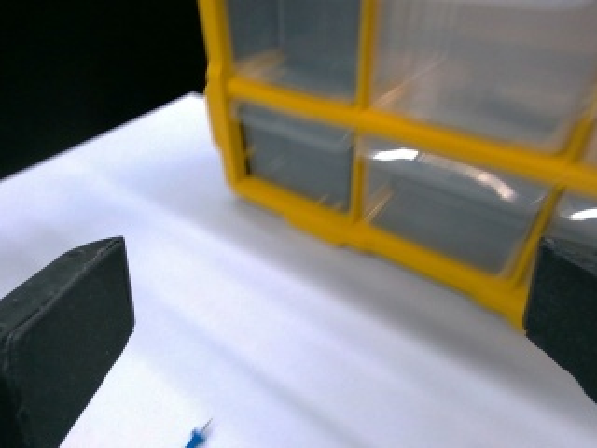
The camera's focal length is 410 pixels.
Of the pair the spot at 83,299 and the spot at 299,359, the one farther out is the spot at 299,359.
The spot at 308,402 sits 239 mm from the camera.
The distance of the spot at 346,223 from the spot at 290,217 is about 55 mm.
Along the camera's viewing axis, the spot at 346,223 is 328 mm out.
